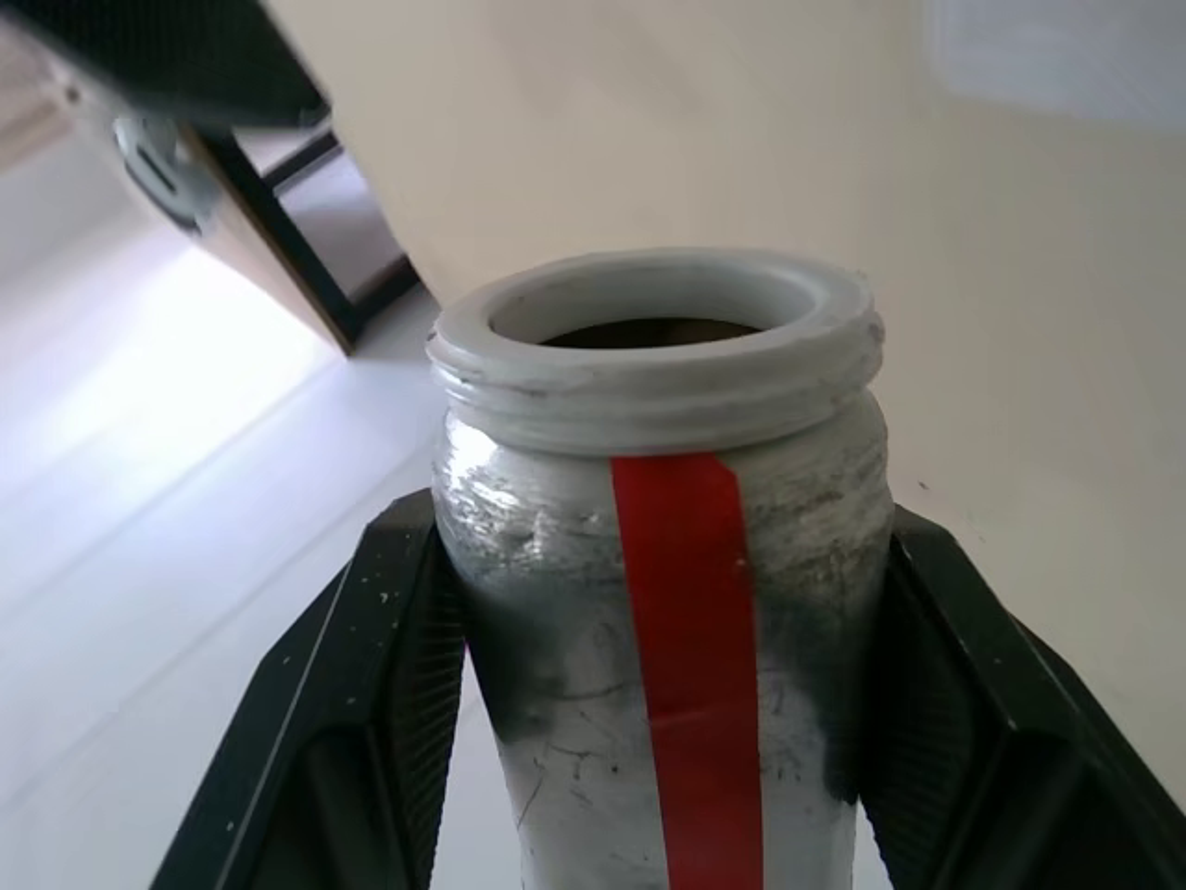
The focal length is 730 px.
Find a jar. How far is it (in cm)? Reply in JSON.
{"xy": [664, 508], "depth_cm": 6.0}
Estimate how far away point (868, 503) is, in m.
0.066
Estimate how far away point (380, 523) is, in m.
0.079
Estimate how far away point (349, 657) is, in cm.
6.3
